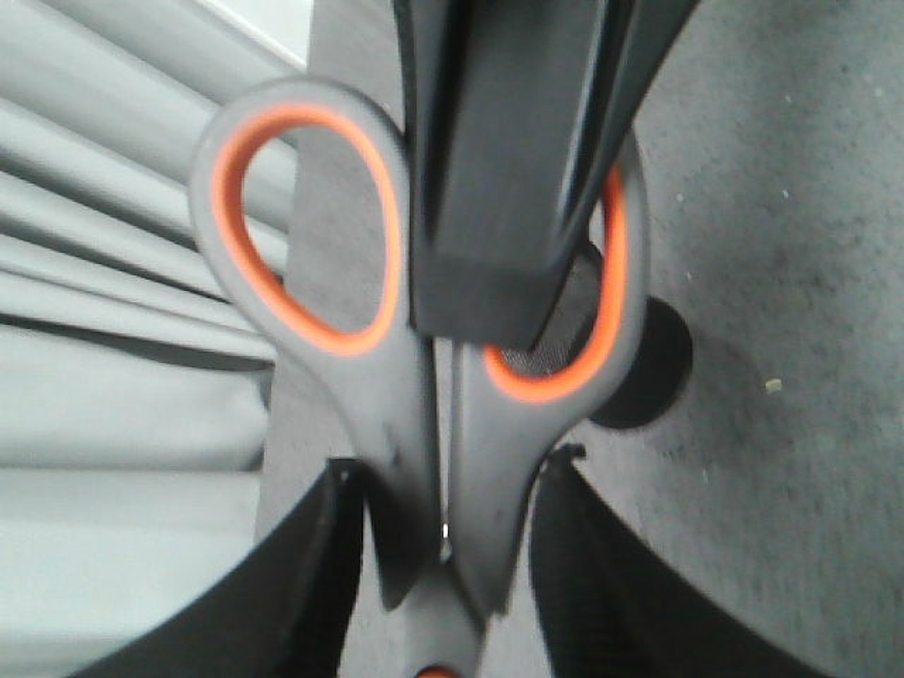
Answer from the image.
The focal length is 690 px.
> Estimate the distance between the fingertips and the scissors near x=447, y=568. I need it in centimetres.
1.1cm.
